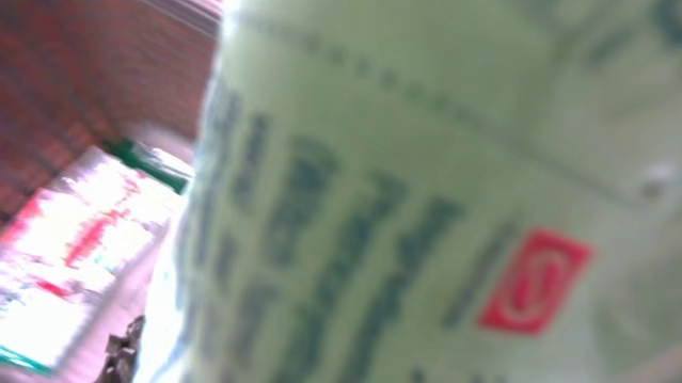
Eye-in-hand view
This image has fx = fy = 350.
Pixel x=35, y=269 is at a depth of 40.2 centimetres.
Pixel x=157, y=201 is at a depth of 47.8 centimetres.
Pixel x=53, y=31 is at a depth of 35.2 centimetres.
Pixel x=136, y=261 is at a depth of 43.6 centimetres.
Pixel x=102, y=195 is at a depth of 46.1 centimetres.
